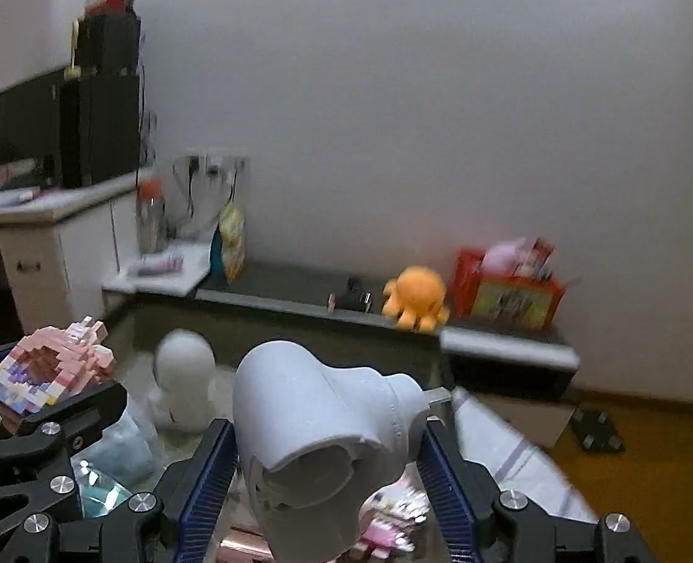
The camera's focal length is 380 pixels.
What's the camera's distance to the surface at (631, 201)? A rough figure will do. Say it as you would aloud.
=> One thousand one hundred fifteen millimetres
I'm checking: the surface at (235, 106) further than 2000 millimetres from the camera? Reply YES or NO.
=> NO
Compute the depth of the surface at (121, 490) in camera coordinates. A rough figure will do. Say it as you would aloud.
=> One hundred fifty-two millimetres
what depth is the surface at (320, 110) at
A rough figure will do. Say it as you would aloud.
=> One thousand one hundred thirty-five millimetres
